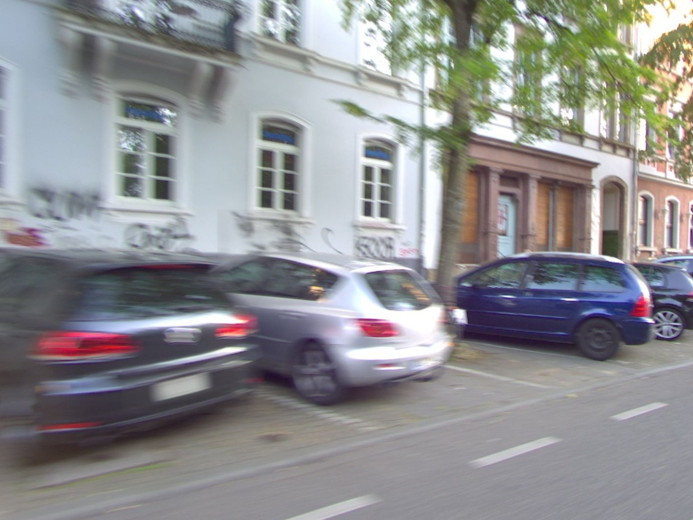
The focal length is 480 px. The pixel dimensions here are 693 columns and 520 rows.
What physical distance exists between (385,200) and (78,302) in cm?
962

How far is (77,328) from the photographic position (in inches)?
133

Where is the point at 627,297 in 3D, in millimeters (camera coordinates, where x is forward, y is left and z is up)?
(6932, -4227, -537)

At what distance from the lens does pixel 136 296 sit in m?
3.62

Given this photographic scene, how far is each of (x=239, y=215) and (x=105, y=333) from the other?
7.02m

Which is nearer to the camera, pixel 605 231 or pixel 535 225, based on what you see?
pixel 535 225

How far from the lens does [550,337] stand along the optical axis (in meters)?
7.48

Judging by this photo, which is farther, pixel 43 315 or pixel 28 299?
pixel 28 299

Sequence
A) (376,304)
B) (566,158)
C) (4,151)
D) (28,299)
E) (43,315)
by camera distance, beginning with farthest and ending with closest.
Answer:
(566,158), (4,151), (376,304), (28,299), (43,315)

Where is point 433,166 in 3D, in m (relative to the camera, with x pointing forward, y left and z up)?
(8.20, -1.51, 1.55)

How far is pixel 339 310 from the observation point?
474cm

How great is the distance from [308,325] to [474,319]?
4.09m

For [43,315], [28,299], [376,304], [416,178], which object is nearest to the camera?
[43,315]

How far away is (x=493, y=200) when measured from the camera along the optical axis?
46.3 feet

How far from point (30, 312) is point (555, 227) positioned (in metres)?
15.6

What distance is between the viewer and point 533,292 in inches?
297

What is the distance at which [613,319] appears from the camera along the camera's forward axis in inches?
280

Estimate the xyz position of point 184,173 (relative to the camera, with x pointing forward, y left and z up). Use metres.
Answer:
(9.79, 3.13, 1.63)

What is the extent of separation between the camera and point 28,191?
8.54 m

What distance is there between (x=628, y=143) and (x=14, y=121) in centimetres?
1898

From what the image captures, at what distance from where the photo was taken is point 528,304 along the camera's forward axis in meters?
7.54

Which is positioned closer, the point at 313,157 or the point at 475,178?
the point at 313,157

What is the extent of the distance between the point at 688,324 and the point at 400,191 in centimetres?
695
